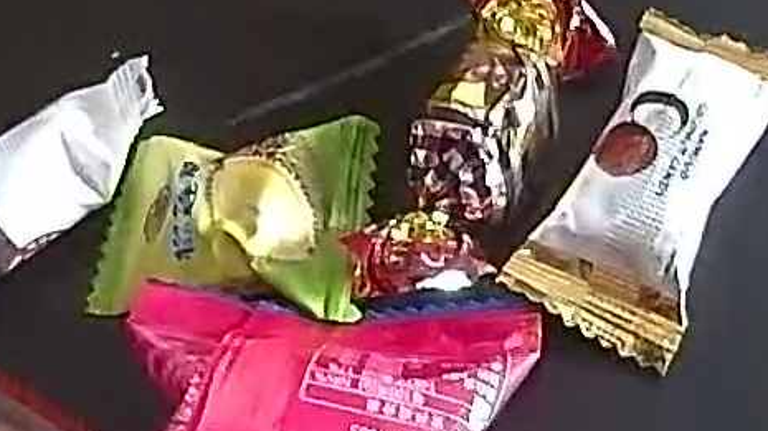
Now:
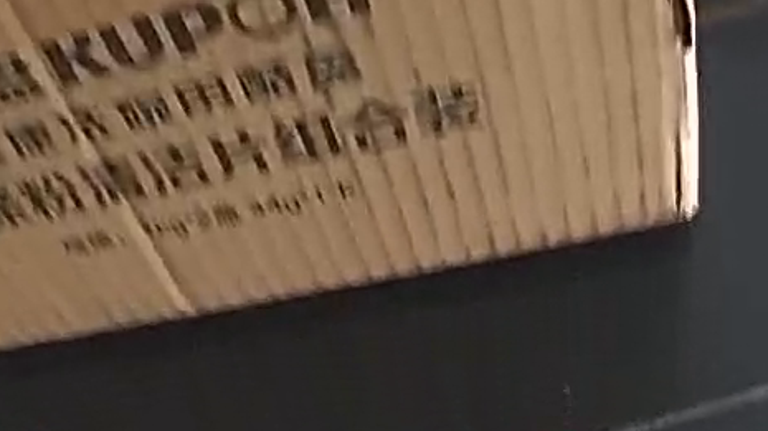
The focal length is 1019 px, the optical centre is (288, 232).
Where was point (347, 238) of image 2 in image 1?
out of view
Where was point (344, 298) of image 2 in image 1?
out of view
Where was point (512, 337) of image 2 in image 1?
out of view
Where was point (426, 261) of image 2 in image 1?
out of view
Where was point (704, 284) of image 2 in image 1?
out of view
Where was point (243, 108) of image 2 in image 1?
out of view
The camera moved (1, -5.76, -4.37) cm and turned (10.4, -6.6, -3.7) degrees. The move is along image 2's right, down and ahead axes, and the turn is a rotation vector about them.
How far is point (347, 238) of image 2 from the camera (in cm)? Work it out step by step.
Same point in image 1: out of view, so can't triangulate
Depth by eye ≈ 23.7 cm
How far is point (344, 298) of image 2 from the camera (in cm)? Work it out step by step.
Same point in image 1: out of view, so can't triangulate
Depth by eye ≈ 25.9 cm
